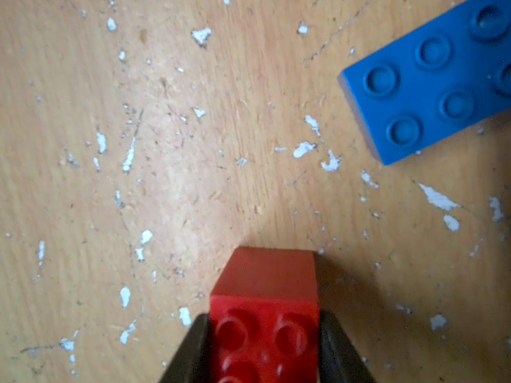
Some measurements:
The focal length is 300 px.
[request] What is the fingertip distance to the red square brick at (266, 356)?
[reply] 0.010 metres
